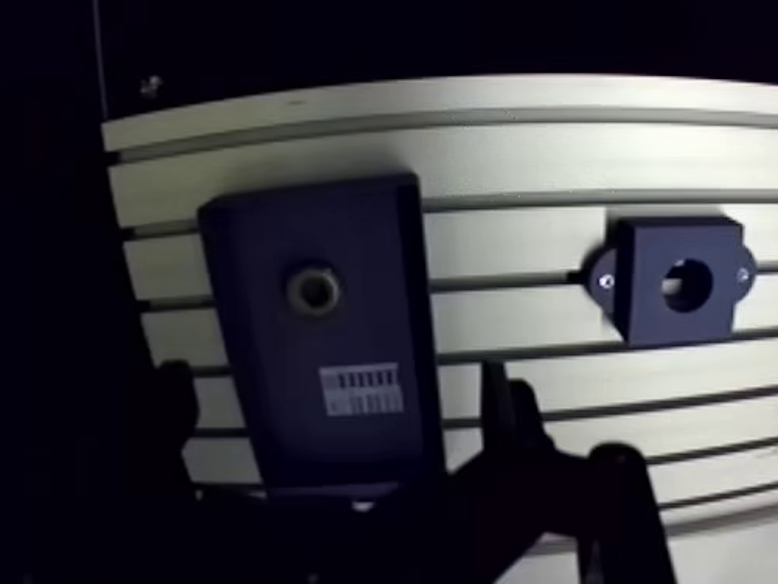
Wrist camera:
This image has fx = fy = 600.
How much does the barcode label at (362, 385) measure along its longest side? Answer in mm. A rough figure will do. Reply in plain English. The estimated length of the barcode label at (362, 385) is 50 mm.
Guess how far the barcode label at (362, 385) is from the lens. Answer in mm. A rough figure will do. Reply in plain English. The estimated depth of the barcode label at (362, 385) from the camera is 378 mm.
